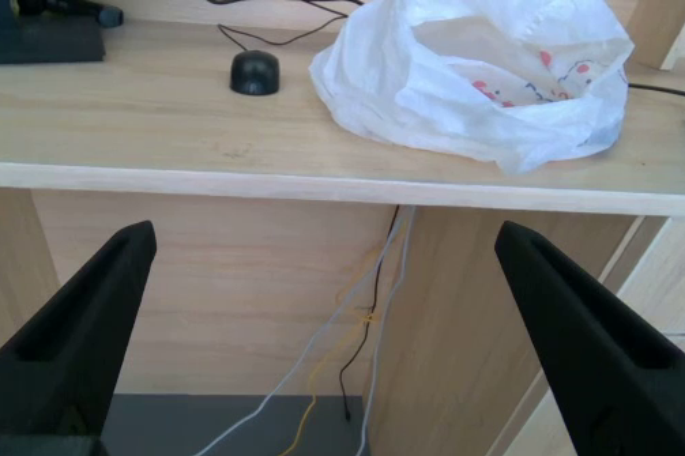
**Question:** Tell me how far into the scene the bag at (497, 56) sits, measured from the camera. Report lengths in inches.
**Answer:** 18.7 inches.

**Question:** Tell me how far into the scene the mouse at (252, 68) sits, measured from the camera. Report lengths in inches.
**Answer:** 16.9 inches.

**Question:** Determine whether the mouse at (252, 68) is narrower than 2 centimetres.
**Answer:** No.

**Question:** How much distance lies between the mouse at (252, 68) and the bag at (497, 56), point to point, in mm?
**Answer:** 269 millimetres.

